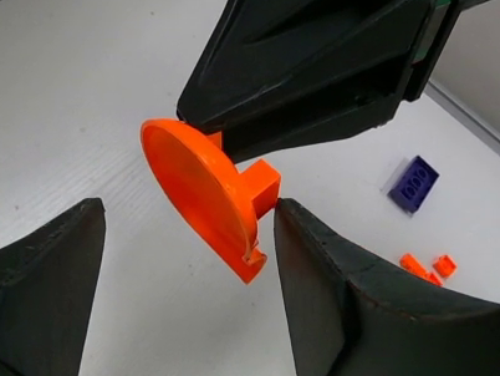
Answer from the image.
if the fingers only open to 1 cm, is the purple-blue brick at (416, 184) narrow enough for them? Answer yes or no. no
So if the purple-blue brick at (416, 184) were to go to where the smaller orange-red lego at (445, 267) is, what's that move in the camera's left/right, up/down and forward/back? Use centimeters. 1.3 to the right / 7.6 down / 3.8 back
